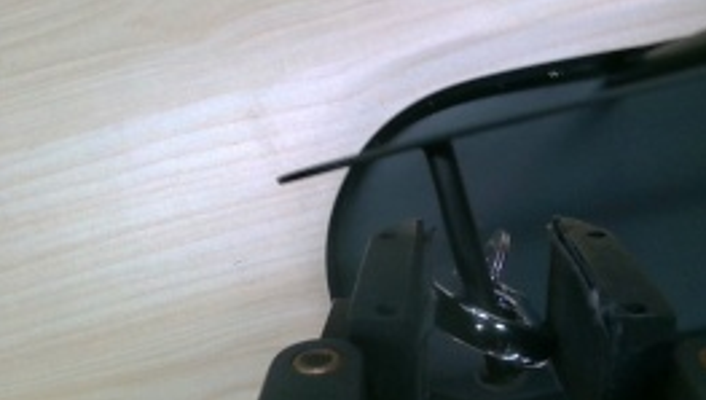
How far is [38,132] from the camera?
0.947 feet

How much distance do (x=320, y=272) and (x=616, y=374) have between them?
21.3 centimetres

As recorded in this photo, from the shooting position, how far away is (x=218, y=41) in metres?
0.280

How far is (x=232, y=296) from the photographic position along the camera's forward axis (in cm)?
28.3

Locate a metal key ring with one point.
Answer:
(481, 318)

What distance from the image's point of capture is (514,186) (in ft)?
0.883

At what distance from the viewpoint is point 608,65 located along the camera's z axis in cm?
26.0

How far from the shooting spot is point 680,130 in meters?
0.258

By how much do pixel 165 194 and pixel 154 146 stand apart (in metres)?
0.023

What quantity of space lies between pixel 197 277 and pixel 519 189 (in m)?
0.157

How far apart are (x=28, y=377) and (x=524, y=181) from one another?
0.253 meters

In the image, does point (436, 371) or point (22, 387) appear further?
point (22, 387)

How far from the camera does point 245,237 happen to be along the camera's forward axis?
0.282 metres

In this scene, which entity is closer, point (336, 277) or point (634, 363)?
point (634, 363)

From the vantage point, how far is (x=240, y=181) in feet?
0.922

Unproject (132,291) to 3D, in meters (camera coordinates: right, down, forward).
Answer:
(-0.102, 0.043, 0.288)

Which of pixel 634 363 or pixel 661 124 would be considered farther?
pixel 661 124

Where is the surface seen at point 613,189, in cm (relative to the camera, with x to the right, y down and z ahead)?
(12.4, -0.5, 26.3)
